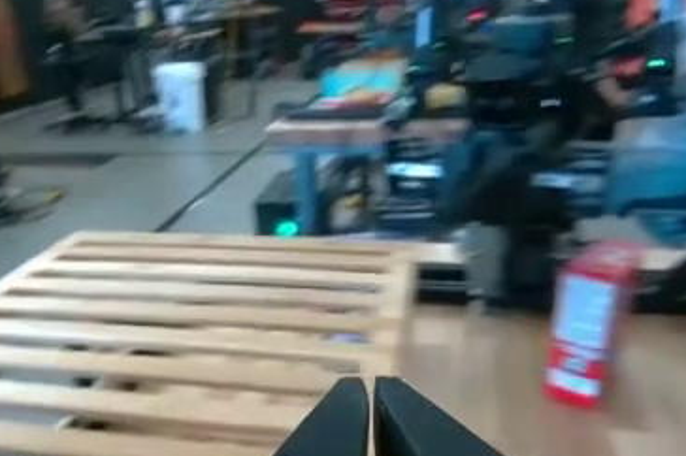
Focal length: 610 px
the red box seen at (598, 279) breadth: 4.9 cm
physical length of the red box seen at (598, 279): 13.6 cm
